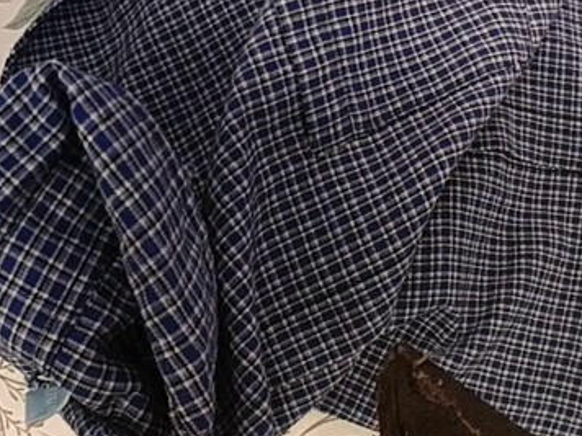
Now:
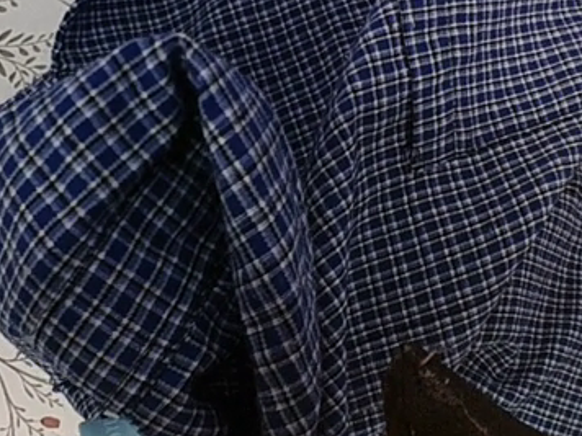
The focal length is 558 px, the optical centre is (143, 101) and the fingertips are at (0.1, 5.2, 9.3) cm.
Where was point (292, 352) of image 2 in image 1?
[169, 306]
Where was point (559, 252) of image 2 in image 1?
[493, 216]
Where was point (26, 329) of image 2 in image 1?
out of view
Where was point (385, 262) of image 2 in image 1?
[297, 239]
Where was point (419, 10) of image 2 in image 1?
[296, 12]
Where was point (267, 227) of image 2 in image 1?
[133, 203]
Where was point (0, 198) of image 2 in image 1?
out of view
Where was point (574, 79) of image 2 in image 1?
[468, 50]
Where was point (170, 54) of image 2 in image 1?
[48, 77]
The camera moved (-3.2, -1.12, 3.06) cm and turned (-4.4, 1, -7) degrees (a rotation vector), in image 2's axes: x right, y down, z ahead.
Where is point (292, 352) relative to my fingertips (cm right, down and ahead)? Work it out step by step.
Same point in image 1: (169, 306)
Lens distortion: too large to triangulate
Estimated depth ≈ 10.4 cm
Right of the camera ≈ 3.1 cm
Down from the camera ≈ 5.2 cm
From the fingertips = (right, down, depth) − fingertips = (3.1, 5.2, 10.4) − (0.1, 5.2, 9.3) = (3.0, 0.0, 1.1) cm
Between the fingers? maybe
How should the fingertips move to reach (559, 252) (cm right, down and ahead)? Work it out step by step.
Same point in image 1: (493, 216)
Lens distortion: too large to triangulate
Estimated depth ≈ 18.3 cm
Right of the camera ≈ 17.5 cm
Down from the camera ≈ 6.3 cm
From the fingertips = (right, down, depth) − fingertips = (17.5, 6.3, 18.3) − (0.1, 5.2, 9.3) = (17.4, 1.1, 9.0) cm
Between the fingers? no
